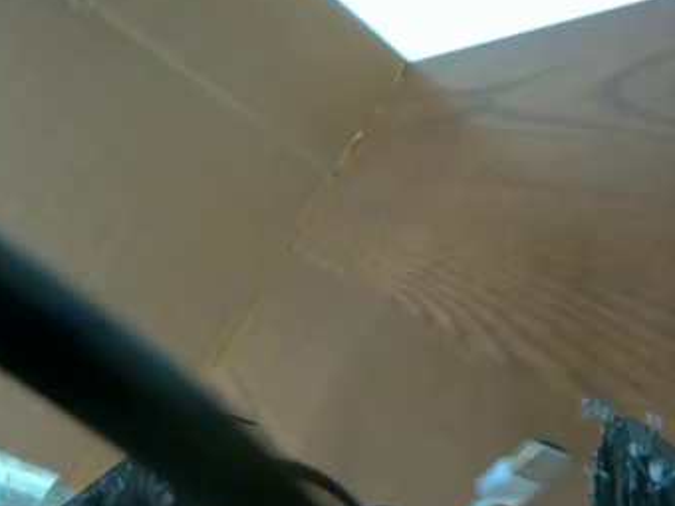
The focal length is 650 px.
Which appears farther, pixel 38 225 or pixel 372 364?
pixel 38 225

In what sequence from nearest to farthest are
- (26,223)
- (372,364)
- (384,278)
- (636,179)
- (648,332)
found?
(648,332) → (636,179) → (372,364) → (384,278) → (26,223)

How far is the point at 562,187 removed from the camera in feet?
1.678

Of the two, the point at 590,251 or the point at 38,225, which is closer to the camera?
the point at 590,251

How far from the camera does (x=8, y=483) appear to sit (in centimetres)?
93.5

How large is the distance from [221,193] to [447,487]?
0.623 metres

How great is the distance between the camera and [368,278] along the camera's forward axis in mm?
718

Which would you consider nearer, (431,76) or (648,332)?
(648,332)

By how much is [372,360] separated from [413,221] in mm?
170

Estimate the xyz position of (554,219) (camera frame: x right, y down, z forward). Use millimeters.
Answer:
(173, -27, 499)

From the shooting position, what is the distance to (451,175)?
2.250 feet

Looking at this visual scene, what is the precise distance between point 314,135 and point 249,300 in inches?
10.61

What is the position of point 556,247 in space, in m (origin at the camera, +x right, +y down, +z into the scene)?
(0.167, -0.005, 0.479)

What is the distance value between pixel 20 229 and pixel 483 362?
0.674 meters

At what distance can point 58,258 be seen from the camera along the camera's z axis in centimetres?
90.2

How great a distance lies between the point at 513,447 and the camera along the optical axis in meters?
0.409

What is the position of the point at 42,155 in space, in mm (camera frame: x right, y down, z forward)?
(-387, -129, 876)

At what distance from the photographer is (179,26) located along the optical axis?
902 mm

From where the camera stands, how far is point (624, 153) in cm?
47.3

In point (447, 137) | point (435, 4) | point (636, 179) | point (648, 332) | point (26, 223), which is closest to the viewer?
point (648, 332)

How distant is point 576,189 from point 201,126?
0.594 metres

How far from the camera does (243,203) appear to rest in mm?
967

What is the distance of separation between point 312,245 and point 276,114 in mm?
207
